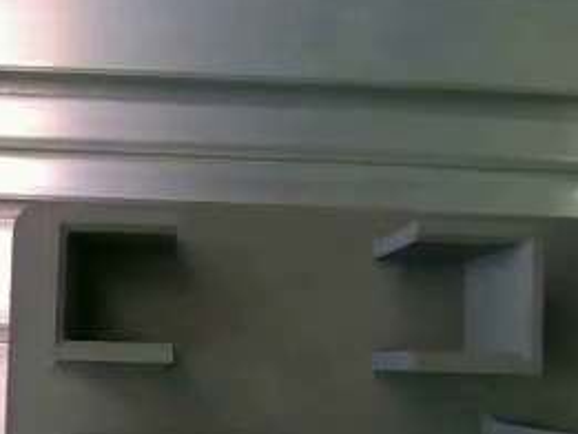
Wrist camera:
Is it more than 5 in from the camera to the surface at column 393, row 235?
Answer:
yes
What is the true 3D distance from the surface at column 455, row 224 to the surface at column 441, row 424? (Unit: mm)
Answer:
67 mm
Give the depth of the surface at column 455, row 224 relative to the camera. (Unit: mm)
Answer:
237 mm
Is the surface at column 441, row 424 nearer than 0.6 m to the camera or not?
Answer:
yes
